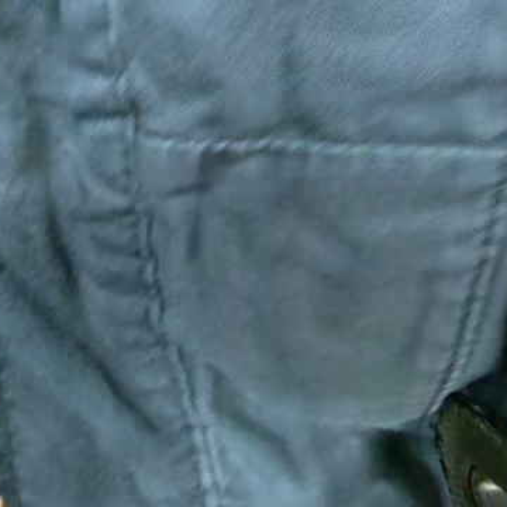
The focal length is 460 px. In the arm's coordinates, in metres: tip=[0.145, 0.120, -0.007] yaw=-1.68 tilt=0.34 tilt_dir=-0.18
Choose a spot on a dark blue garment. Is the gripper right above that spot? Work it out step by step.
Dark blue garment: pixel (283, 238)
Where the gripper would land: (222, 416)
Gap right in the image ≈ 0.010 m
Gap up in the image ≈ 0.038 m
Image right, in the arm's axes = (cos(yaw), sin(yaw)) = (cos(-1.68), sin(-1.68)) = (-0.109, -0.994)
Image up, in the arm's axes = (-sin(yaw), cos(yaw)) = (0.994, -0.109)
Move = gap right * image right + gap up * image up = 0.010 * (-0.109, -0.994) + 0.038 * (0.994, -0.109) = (0.037, -0.014) m
Target = tip + move = (0.145, 0.120) + (0.037, -0.014) = (0.182, 0.106) m
Length of the move = sqrt(0.037^2 + (-0.014)^2) = 0.040 m
Lined up (within 0.02 m)? 0.040 >= 0.02, so no
